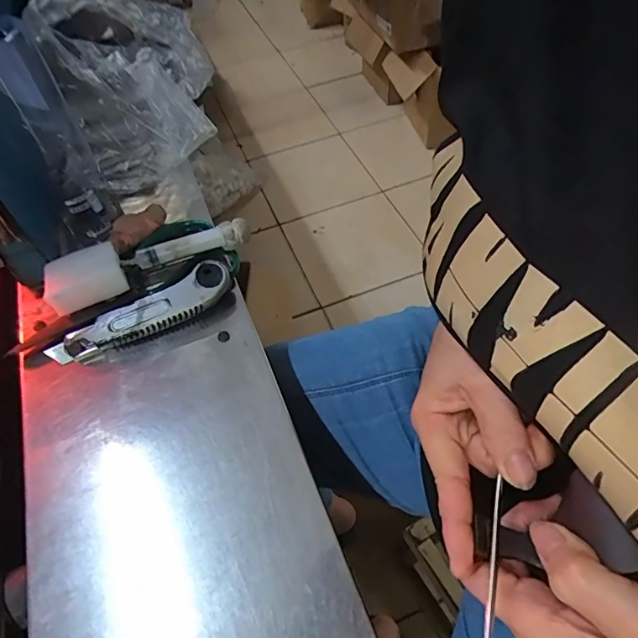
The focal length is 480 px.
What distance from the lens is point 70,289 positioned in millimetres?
411

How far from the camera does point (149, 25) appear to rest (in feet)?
1.958

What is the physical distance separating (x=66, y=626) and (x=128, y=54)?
1.799 ft

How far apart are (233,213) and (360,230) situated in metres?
0.466

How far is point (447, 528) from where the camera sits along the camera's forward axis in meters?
0.252

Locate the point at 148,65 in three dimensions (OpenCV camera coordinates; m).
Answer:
(-0.198, -0.293, 0.553)

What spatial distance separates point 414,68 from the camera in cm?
175.1

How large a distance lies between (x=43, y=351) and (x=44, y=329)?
0.027 meters

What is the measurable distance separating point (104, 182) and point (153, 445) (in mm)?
314

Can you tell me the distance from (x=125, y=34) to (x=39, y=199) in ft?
0.926

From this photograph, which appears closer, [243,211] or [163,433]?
[163,433]

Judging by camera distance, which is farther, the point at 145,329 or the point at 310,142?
the point at 310,142

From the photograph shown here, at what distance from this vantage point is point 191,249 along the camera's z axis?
1.487 ft

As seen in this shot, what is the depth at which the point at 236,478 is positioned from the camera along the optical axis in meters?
0.344

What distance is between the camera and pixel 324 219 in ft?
5.674

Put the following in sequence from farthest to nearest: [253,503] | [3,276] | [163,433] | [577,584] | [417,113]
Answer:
[417,113]
[3,276]
[163,433]
[253,503]
[577,584]

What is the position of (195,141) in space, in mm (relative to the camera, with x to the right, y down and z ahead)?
(-141, -203, 546)

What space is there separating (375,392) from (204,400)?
0.155m

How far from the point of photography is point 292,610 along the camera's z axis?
0.293 m

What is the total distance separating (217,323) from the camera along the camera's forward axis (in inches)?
17.26

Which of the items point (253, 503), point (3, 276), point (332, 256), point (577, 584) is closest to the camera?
point (577, 584)

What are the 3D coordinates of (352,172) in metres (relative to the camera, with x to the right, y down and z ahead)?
(0.129, -0.570, 1.859)

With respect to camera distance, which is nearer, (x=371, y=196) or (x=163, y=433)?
(x=163, y=433)
